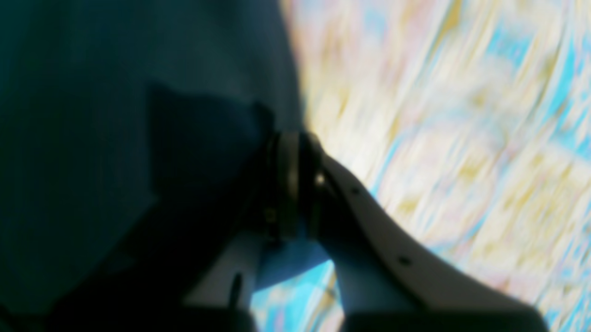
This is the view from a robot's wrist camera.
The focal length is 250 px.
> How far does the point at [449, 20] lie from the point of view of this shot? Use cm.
11.9cm
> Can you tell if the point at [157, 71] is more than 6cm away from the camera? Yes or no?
yes
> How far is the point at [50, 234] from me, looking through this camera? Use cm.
10.9cm
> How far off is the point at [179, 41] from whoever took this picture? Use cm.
9.8cm
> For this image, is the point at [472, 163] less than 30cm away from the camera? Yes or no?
yes
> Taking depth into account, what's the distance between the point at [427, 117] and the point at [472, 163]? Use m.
0.042m
